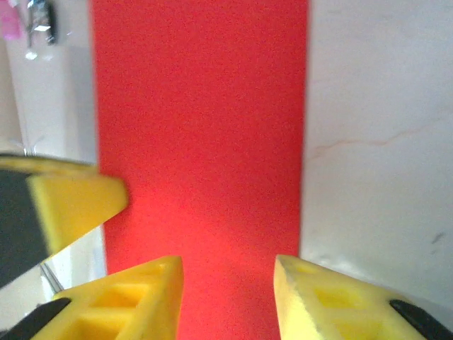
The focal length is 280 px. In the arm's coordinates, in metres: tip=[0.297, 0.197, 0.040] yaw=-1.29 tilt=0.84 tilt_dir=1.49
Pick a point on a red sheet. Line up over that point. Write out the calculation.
Red sheet: at (202, 127)
Spot straight below the gripper: (282, 242)
Offset right in the picture ~ -0.039 m
Offset up in the picture ~ 0.046 m
Picture right, in the arm's axes = (cos(yaw), sin(yaw)) = (cos(-1.29), sin(-1.29)) = (0.277, -0.961)
Picture up, in the arm's axes = (-sin(yaw), cos(yaw)) = (0.961, 0.277)
Move = offset right * picture right + offset up * picture up = -0.039 * (0.277, -0.961) + 0.046 * (0.961, 0.277) = (0.033, 0.050) m
New position = tip + move = (0.297, 0.197) + (0.033, 0.050) = (0.330, 0.247) m
Length of the move = sqrt(0.033**2 + 0.050**2) = 0.060 m
Lined up already (within 0.02 m)? 0.060 >= 0.02, so no
